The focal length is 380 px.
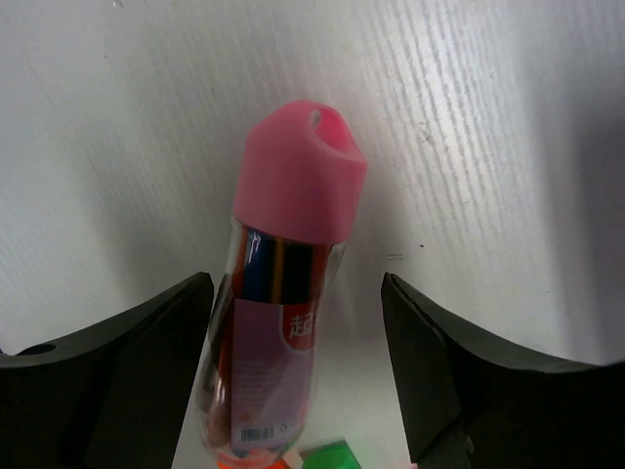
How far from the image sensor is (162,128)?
0.498ft

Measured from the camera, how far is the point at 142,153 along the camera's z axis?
15.6 cm

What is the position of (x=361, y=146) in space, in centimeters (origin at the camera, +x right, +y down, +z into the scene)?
(1.9, -3.6, 14.8)

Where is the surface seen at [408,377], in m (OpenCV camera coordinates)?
(0.028, 0.039, 0.109)

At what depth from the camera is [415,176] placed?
150 mm

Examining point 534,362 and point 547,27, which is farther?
point 547,27

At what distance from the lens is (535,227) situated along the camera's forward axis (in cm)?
15.2

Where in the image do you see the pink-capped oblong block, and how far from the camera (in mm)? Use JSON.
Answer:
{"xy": [283, 293], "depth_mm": 120}

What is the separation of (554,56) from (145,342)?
0.158 m

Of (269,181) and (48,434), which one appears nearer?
(48,434)

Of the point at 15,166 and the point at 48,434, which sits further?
the point at 15,166

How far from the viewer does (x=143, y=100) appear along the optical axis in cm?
14.9

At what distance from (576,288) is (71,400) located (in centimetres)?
17.8

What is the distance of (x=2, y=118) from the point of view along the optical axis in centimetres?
15.6

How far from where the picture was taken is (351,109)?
0.144m

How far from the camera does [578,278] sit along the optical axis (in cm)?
15.6

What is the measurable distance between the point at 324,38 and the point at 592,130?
0.104m
